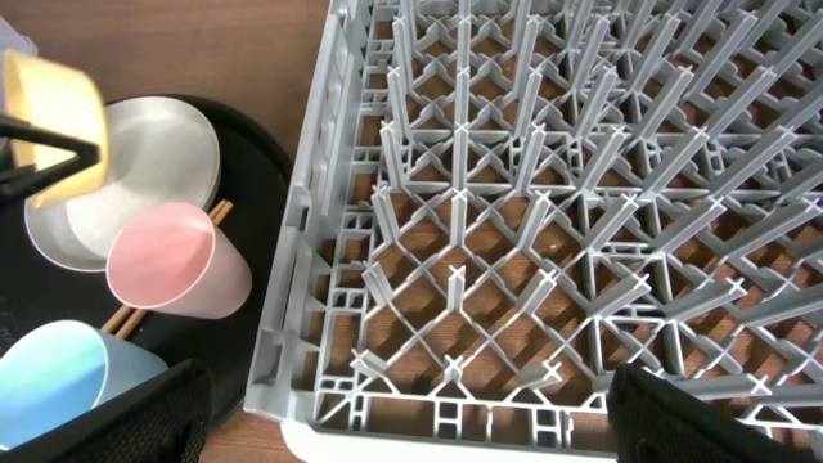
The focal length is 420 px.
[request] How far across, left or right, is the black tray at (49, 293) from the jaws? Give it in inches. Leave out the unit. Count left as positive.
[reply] 13
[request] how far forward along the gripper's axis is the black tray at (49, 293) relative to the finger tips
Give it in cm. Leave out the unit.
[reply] 24
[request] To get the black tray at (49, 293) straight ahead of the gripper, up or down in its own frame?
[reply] down
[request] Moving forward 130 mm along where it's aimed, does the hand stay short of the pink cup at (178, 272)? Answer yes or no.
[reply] Yes
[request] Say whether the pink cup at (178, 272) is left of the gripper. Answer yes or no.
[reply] Yes
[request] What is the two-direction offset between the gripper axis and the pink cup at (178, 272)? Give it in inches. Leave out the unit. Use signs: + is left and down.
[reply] [7, 4]
